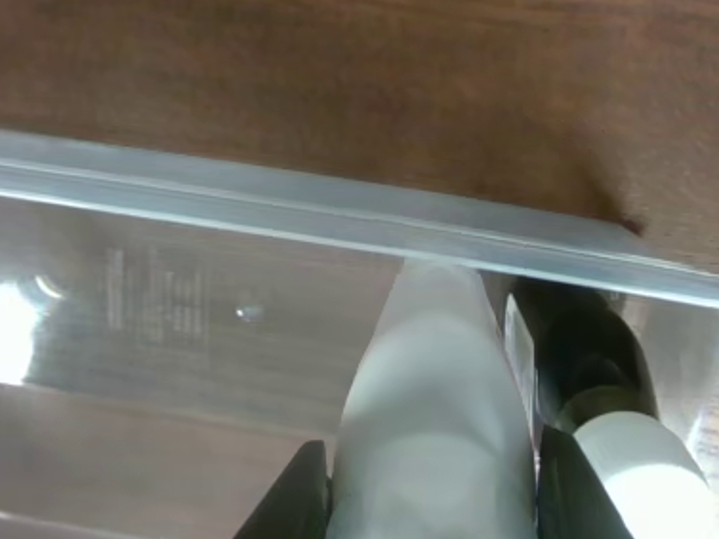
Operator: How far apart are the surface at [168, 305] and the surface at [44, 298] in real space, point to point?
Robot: Approximately 0.054 meters.
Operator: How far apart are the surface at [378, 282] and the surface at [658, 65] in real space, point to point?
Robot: Approximately 0.129 meters.
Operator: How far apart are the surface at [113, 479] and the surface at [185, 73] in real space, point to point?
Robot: Approximately 0.187 meters.
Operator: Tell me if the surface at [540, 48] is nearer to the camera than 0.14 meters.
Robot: Nope.
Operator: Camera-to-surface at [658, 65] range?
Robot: Approximately 0.206 meters.
